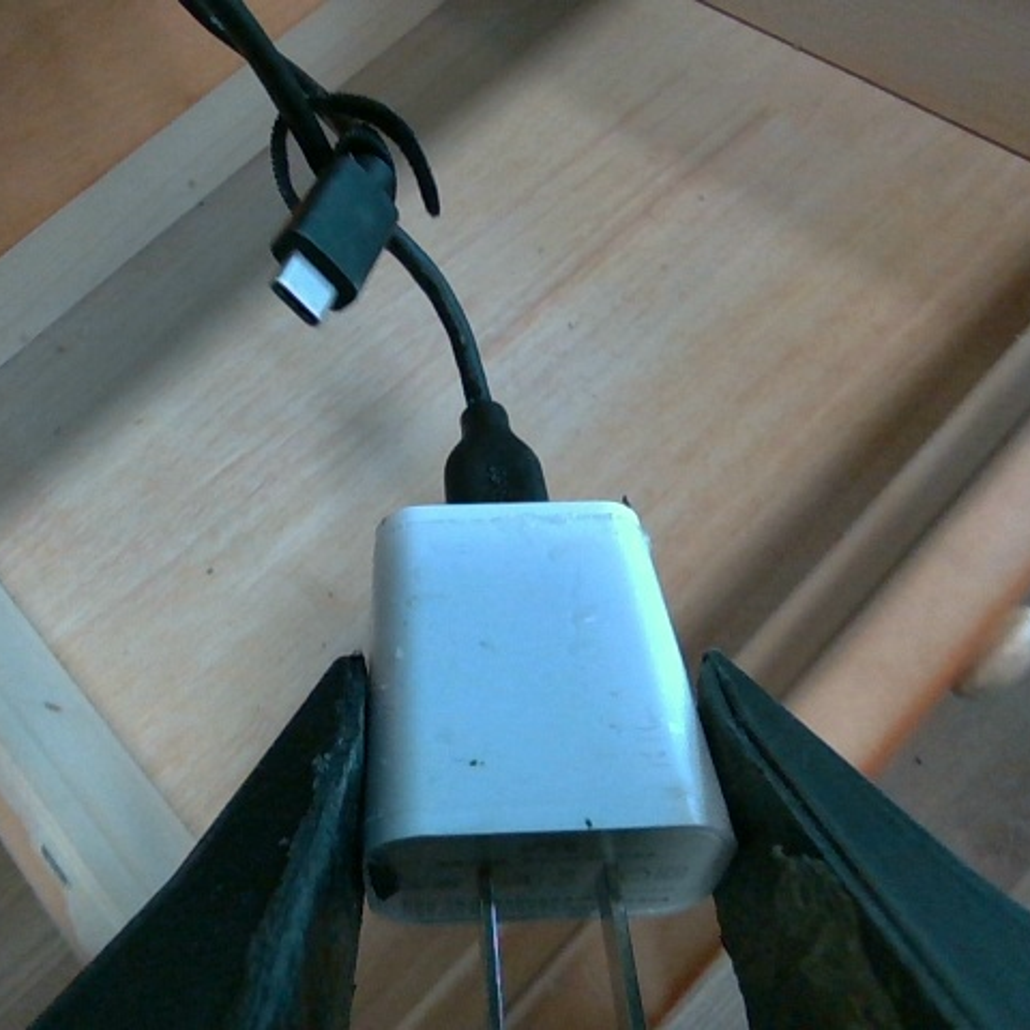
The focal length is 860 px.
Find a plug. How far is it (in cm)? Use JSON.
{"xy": [546, 788], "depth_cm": 8.0}
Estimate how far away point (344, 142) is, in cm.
13.7
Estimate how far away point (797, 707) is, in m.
0.137
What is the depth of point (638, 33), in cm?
33.9
